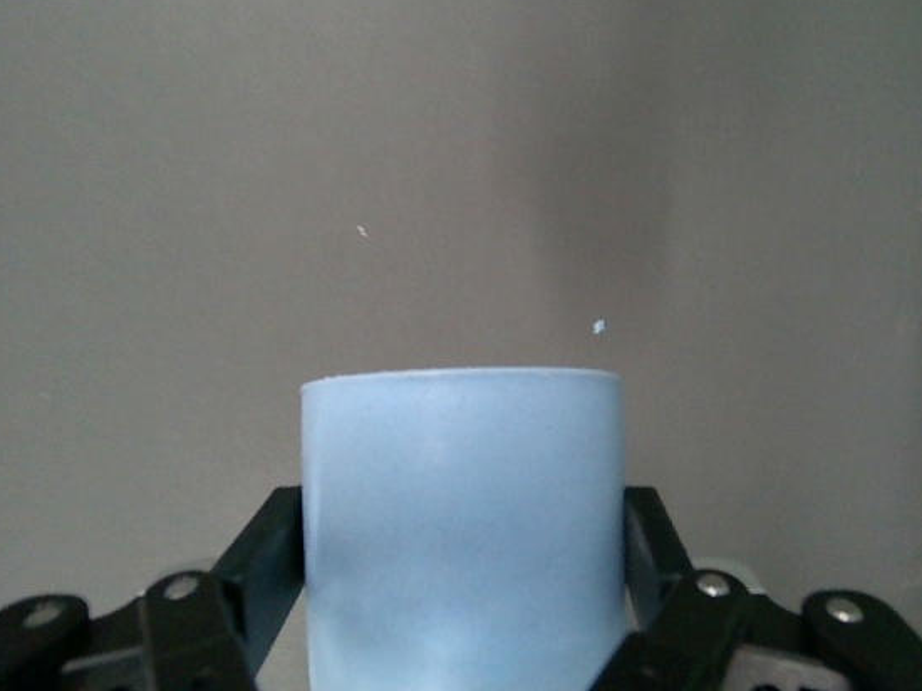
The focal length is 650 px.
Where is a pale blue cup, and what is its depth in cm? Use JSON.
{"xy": [463, 488], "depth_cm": 11.4}
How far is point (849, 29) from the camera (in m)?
0.399
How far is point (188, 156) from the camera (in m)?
0.373
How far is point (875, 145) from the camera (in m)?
0.403
